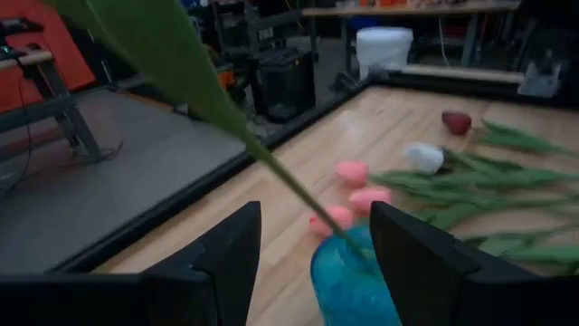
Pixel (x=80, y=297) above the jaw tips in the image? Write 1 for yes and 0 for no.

0

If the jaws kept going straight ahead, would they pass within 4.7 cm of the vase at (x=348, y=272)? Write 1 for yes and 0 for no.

0

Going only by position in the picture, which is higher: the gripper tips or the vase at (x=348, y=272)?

the gripper tips

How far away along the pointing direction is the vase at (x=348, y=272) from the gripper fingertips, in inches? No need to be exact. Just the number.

2

